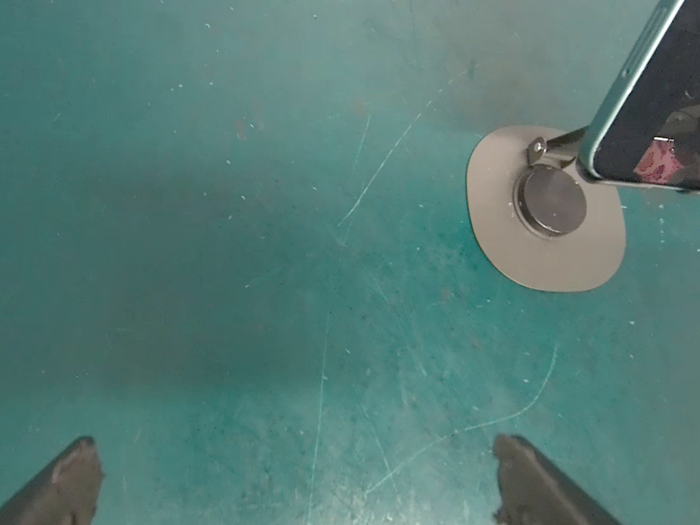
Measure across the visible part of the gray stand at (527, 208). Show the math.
True span ≈ 8.1 cm
Edges: (469, 208), (621, 208)
Span in pixels = 621 − 469 = 152 px
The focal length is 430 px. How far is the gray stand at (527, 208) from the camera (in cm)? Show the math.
Distance from the camera = focal length × true span / span in pixels = 430 × 8.1 / 152 = 22.9 cm
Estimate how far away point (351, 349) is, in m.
0.189
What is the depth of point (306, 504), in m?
0.170
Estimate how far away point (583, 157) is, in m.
0.152
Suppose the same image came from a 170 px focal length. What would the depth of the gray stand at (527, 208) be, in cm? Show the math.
Distance from the camera = focal length × true span / span in pixels = 170 × 8.1 / 152 = 9.1 cm
